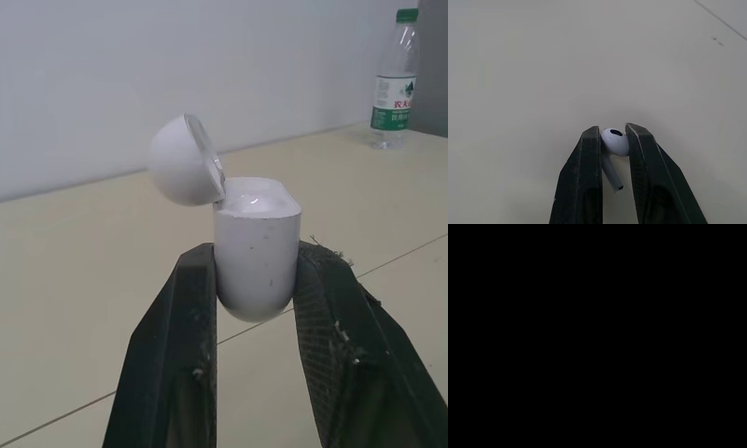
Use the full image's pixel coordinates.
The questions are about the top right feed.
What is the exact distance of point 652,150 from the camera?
70mm

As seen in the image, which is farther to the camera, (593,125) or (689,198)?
(593,125)

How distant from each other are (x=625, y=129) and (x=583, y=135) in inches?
1.03

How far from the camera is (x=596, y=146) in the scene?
0.072 metres

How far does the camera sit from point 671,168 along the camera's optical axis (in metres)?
0.065

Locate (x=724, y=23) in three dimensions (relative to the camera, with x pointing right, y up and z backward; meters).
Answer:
(0.130, 0.091, -0.183)

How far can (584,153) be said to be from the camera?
0.070 metres

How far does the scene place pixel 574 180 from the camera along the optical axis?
0.062 meters

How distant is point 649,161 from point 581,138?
0.029 meters

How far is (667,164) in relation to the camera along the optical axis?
66 mm

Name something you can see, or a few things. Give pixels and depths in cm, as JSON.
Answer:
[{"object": "white earbud", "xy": [614, 141], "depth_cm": 8.7}]

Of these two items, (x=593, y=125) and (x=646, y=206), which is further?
(x=593, y=125)

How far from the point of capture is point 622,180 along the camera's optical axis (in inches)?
3.79

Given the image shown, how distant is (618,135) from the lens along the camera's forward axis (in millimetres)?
89

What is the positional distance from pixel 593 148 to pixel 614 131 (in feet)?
0.076

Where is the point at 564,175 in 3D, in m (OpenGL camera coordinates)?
(-0.012, -0.022, -0.065)
